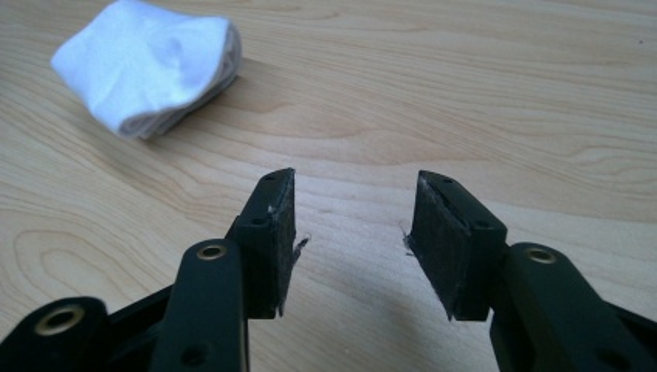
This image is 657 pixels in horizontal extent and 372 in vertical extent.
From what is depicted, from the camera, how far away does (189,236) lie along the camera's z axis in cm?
15.0

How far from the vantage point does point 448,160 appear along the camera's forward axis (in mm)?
159

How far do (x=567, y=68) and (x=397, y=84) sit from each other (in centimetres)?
9.4

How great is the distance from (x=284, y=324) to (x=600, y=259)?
120 millimetres

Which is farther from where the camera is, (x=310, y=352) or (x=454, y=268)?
(x=310, y=352)

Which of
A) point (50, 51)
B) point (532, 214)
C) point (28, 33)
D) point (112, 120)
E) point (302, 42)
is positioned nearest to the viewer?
point (532, 214)

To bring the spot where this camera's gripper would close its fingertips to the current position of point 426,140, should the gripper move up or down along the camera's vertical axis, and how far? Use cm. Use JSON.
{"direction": "up", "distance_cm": 2.9}

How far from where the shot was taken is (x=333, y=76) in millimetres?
204

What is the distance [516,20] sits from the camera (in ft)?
0.71

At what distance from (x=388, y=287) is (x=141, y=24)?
0.18 meters

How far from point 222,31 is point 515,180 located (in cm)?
15.4

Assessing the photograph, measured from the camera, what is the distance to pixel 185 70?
0.16 m

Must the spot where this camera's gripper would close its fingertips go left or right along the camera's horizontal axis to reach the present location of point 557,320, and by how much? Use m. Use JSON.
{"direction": "right", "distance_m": 0.022}

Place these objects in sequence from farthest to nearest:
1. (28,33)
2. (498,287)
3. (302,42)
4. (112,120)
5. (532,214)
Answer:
(28,33)
(302,42)
(112,120)
(532,214)
(498,287)

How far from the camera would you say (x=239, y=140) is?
0.18 m

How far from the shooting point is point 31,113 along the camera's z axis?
0.713 feet

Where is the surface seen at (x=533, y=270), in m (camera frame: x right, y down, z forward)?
(0.034, 0.014, 0.055)

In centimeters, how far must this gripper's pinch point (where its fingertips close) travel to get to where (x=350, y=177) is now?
4.8

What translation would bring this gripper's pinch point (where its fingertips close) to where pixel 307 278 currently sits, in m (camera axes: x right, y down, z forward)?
(-0.017, 0.030, 0.021)

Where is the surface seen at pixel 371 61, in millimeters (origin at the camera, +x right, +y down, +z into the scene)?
(27, -77, 209)

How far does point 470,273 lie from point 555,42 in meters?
0.20

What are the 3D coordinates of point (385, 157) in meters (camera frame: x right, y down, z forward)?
(0.028, -0.014, 0.164)

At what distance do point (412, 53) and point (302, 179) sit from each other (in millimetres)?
112

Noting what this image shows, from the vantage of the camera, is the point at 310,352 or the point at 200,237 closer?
the point at 310,352

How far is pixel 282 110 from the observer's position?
0.628 ft

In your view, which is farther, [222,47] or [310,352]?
[222,47]

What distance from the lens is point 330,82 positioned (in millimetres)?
201
